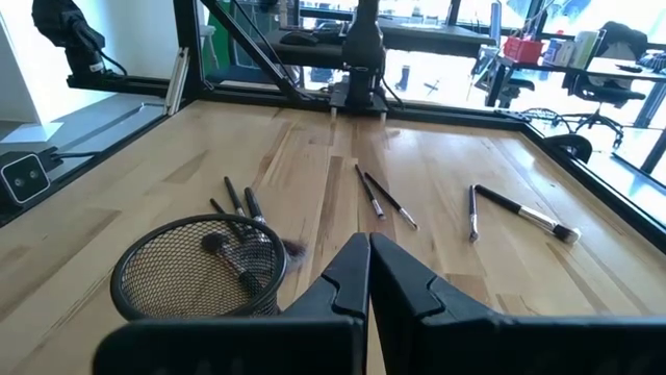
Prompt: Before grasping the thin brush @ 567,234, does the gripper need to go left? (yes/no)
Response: no

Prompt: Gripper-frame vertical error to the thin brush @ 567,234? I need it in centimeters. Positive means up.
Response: -13.6

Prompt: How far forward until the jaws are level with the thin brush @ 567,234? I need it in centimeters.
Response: 25.3

